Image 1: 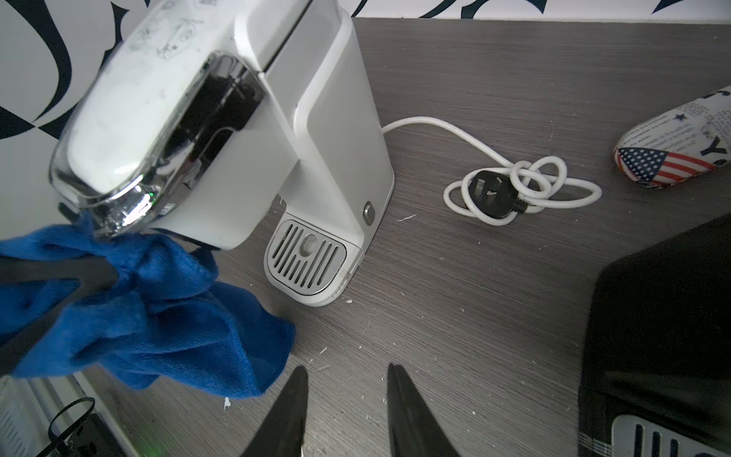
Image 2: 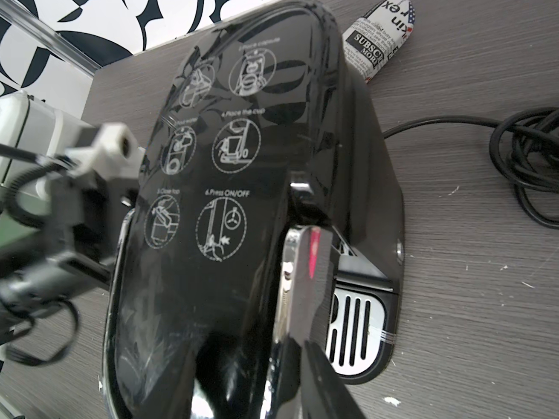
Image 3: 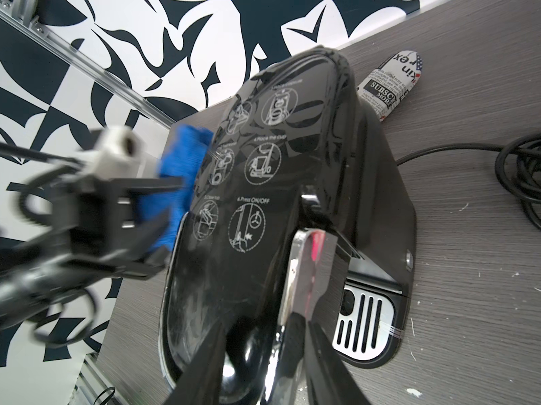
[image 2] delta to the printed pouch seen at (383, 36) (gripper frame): Right: 135mm, up: 91mm and forward: 285mm.
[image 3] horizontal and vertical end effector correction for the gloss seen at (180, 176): Left: 80mm and up: 22mm.
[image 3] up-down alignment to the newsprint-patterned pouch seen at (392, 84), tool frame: Up: 86mm.
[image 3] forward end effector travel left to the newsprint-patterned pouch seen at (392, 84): 271mm.
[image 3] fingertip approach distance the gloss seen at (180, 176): 119mm.
